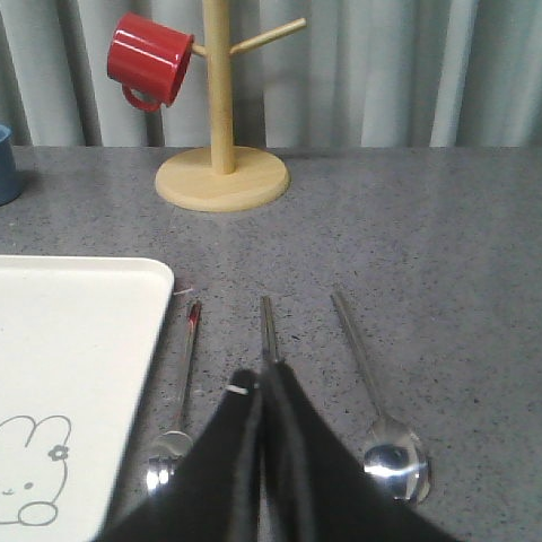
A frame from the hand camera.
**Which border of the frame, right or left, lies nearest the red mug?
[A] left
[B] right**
A

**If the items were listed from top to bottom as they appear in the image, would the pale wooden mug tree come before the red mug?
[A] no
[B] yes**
A

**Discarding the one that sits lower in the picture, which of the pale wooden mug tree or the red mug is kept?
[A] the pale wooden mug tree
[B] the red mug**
B

